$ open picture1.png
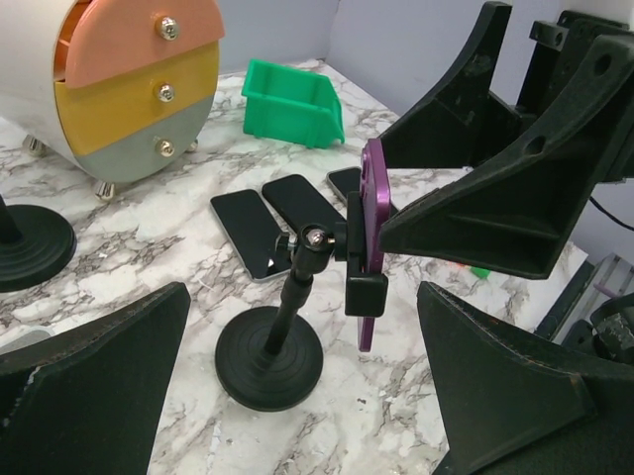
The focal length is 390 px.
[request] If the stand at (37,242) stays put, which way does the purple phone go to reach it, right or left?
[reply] Left.
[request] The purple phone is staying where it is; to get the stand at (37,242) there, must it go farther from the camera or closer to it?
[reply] Closer.
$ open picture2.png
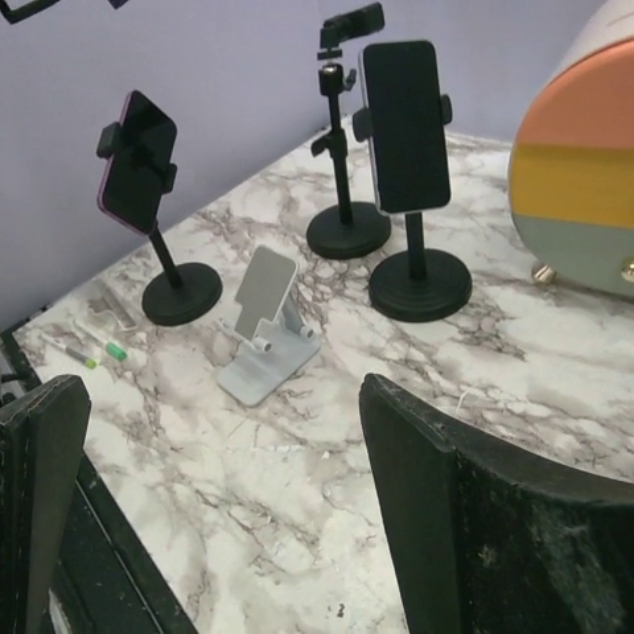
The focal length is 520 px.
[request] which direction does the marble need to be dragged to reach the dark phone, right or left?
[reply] Right.
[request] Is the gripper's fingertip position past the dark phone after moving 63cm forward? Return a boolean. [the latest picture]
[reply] True
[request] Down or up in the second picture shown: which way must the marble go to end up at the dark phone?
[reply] Up.
